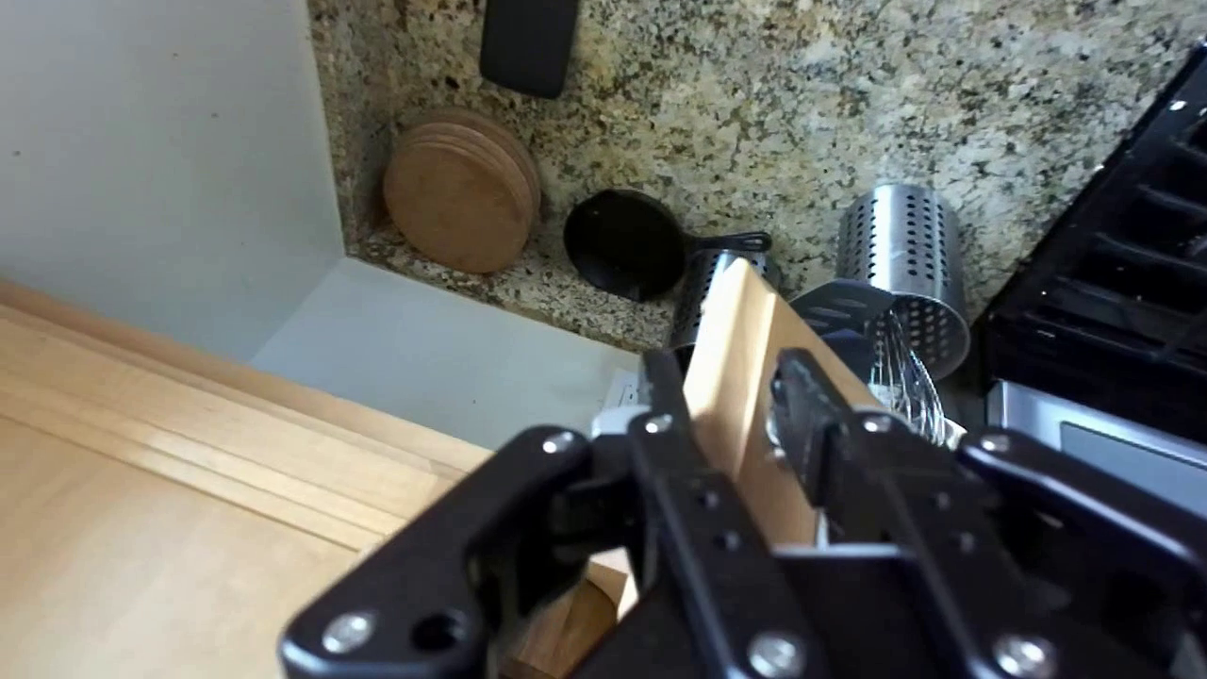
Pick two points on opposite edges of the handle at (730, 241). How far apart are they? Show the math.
Physical size ≈ 9.1 cm
Opposite edges: (693, 241), (771, 241)
Apparent size = 771 − 693 = 78 px
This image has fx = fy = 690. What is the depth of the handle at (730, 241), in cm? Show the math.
Distance = focal length × physical size ÷ apparent size = 690 × 9.1 ÷ 78 = 80.5 cm
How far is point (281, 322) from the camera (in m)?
0.79
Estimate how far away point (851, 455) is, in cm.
12.4
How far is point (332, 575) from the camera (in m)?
0.31
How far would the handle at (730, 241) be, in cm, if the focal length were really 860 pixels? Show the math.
Distance = focal length × physical size ÷ apparent size = 860 × 9.1 ÷ 78 = 100.3 cm
